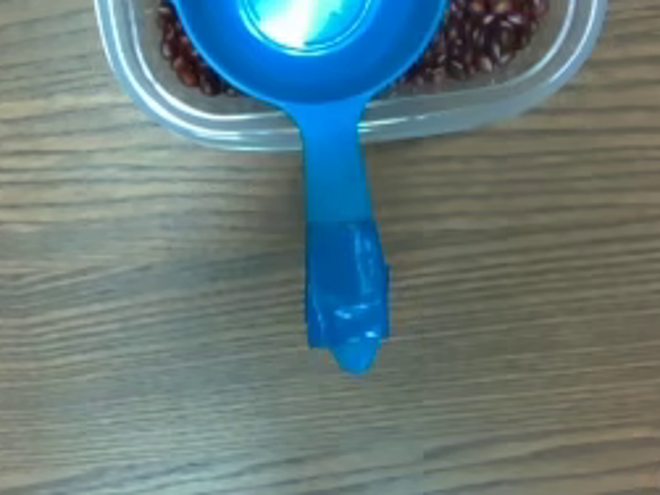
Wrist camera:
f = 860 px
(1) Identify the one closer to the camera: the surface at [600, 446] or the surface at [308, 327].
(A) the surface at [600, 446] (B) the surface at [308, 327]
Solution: (B)
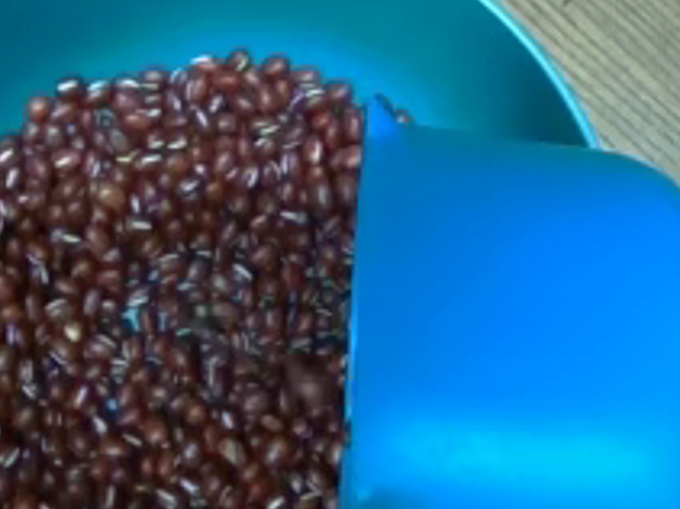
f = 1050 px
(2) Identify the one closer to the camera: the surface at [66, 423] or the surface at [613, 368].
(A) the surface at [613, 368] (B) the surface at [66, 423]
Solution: (A)
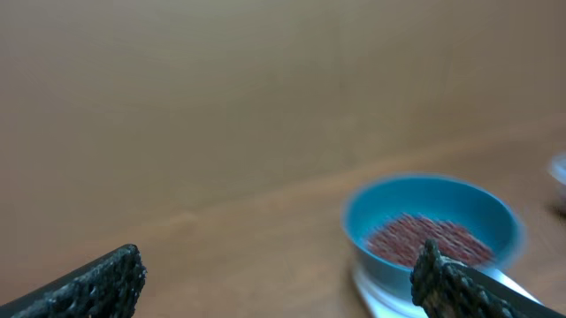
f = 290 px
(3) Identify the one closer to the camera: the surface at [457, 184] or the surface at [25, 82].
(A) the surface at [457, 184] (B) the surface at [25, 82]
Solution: (A)
